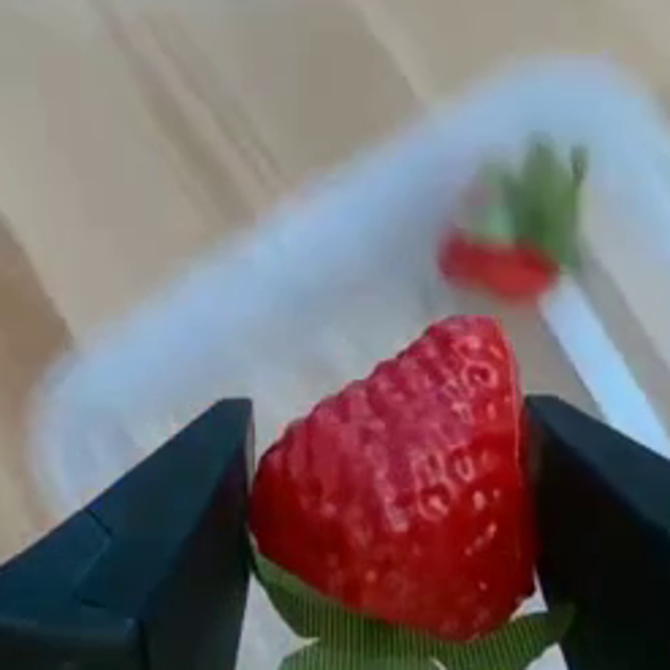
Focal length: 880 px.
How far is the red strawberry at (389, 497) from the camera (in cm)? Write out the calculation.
Physical size ~ 2.7 cm
Edge pixels: (375, 370), (403, 624)
Size in pixels = sqrt((403 - 375)**2 + (624 - 370)**2) = 256 px
Depth = focal length * physical size / size in pixels = 880 * 2.7 / 256 = 9.3 cm
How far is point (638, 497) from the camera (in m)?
0.08
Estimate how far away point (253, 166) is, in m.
0.27
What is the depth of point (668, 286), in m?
0.23
